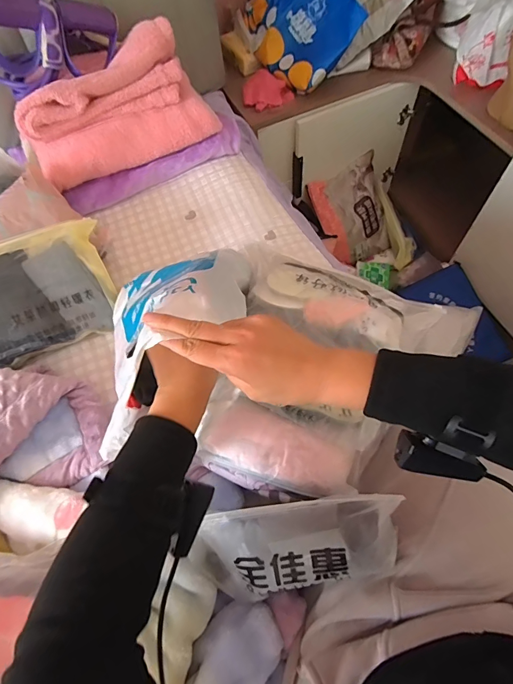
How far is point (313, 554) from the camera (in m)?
0.398
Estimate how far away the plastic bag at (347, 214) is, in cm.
126.8
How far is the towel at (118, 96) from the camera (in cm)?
72.7
